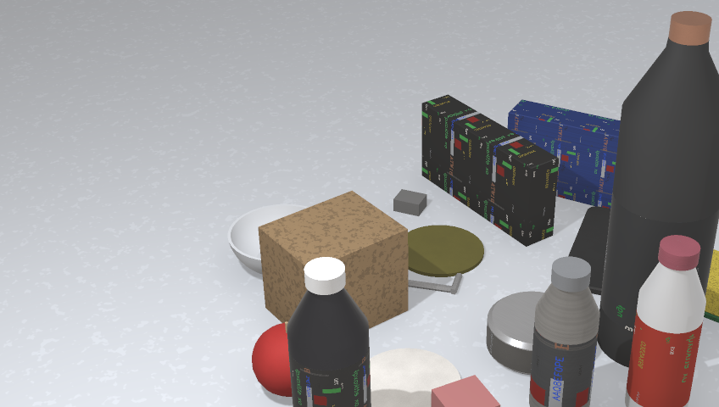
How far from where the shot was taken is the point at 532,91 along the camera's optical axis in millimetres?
1423

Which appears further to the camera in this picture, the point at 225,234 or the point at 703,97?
the point at 225,234

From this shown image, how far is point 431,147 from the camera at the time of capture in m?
1.20

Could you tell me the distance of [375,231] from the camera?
0.97 m

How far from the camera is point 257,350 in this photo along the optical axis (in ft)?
2.96

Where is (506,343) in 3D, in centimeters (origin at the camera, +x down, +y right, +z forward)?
(12.2, 12.8, 92.5)

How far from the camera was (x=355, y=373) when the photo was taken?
0.80 metres

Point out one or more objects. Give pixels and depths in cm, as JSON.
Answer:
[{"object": "block", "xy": [409, 203], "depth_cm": 116.0}, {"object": "box", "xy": [489, 169], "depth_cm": 111.9}, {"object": "bottle", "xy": [328, 342], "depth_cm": 77.9}]

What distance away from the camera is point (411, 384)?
92.3 centimetres

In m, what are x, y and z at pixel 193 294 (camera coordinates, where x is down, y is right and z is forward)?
(0.090, -0.164, 1.052)

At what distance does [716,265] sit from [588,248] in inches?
5.15

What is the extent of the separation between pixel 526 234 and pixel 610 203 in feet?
0.40

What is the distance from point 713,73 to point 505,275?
32.6 cm

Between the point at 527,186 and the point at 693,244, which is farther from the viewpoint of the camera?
the point at 527,186

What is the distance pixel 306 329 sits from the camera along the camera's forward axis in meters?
0.78

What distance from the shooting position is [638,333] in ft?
2.80

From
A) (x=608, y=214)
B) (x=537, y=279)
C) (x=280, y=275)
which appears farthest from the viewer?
(x=608, y=214)

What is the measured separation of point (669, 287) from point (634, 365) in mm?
85
